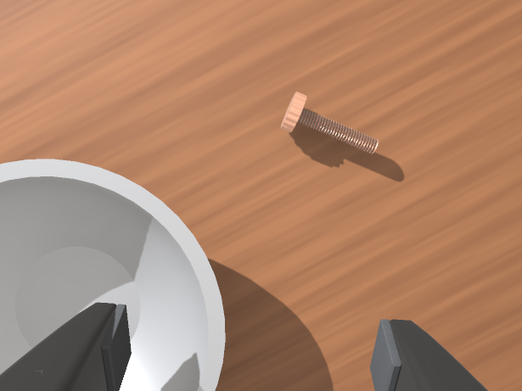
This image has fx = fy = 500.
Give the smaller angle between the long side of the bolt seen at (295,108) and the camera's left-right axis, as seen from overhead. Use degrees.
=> 23
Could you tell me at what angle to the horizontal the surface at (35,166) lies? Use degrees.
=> 0
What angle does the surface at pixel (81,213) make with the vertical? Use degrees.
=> 48
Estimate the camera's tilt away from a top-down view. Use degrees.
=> 5
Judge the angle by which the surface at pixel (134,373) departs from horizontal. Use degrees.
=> 38
